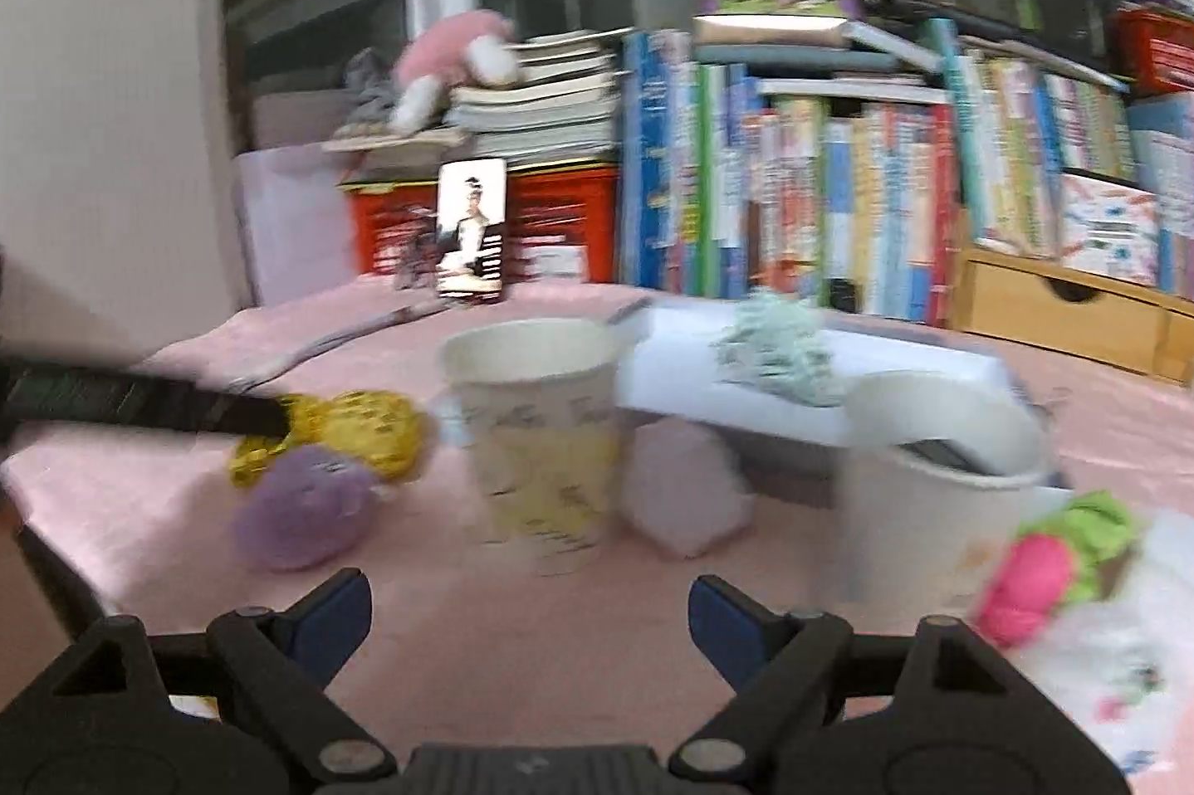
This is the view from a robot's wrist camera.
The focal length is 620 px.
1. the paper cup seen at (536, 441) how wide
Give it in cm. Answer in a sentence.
In reality, the paper cup seen at (536, 441) is 5.8 cm wide.
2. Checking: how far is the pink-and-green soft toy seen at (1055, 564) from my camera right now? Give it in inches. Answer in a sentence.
The pink-and-green soft toy seen at (1055, 564) is at a depth of 5.9 in.
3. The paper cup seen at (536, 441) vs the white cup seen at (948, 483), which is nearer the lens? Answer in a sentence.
Of the paper cup seen at (536, 441) and the white cup seen at (948, 483), the lower depth value goes to the white cup.
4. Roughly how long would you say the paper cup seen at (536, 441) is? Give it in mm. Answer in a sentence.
From one end to the other, the paper cup seen at (536, 441) is roughly 98 mm.
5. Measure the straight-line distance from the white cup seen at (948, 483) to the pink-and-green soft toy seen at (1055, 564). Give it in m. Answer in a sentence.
Between the white cup seen at (948, 483) and the pink-and-green soft toy seen at (1055, 564), the distance is 0.079 m.
